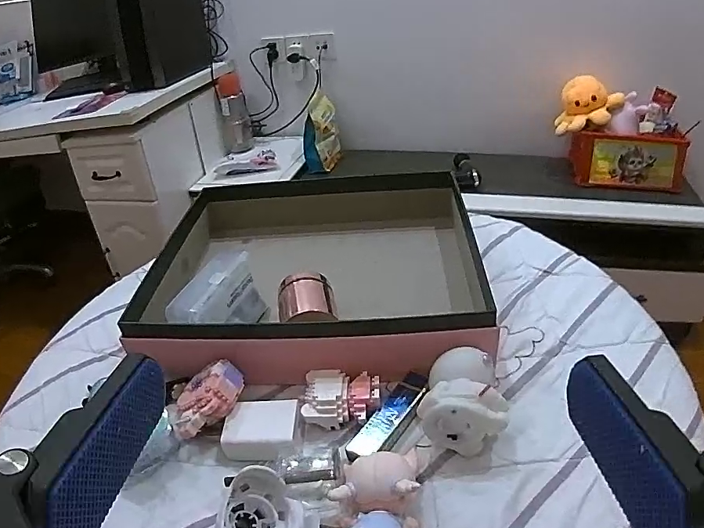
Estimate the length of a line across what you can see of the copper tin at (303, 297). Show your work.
True span: about 4.4 cm
Edge pixels: (277, 299), (333, 296)
Apparent span = sqrt((333 - 277)^2 + (299 - 296)^2) = 56 px
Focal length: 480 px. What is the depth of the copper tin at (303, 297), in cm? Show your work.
Depth = focal length * true span / apparent span = 480 * 4.4 / 56 = 37.7 cm
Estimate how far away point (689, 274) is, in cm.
107.7
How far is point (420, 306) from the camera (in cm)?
40.5
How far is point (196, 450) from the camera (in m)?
0.291
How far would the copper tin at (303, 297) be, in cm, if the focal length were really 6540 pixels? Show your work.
Depth = focal length * true span / apparent span = 6540 * 4.4 / 56 = 513.9 cm
